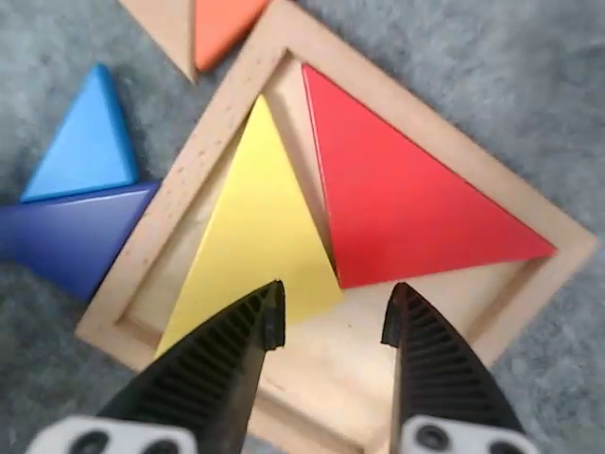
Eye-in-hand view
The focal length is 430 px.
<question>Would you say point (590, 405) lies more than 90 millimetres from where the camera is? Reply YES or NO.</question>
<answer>YES</answer>
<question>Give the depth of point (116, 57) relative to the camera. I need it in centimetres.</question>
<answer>13.9 centimetres</answer>
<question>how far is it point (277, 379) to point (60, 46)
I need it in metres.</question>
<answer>0.137 metres</answer>
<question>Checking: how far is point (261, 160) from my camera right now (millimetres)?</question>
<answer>137 millimetres</answer>
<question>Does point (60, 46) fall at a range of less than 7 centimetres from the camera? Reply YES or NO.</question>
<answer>NO</answer>
